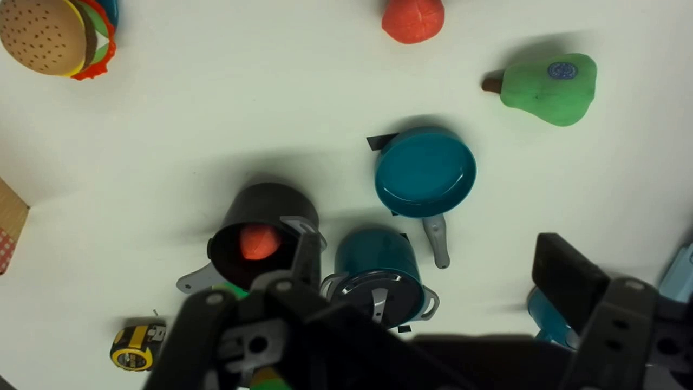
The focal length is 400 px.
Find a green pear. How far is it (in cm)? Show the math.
Position in the image: (551, 89)
Edges: (535, 59), (547, 122)
Size in pixels = √((547 − 535)² + (122 − 59)²) = 64 px
True size ≈ 6.1 cm
Distance = focal length × true size / size in pixels = 400 × 6.1 / 64 = 38.1 cm
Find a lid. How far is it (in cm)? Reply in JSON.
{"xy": [403, 298], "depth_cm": 47.2}
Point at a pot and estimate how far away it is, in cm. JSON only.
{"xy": [377, 252], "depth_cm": 47.0}
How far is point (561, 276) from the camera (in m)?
0.138
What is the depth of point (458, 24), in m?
0.376
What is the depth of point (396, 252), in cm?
47.7
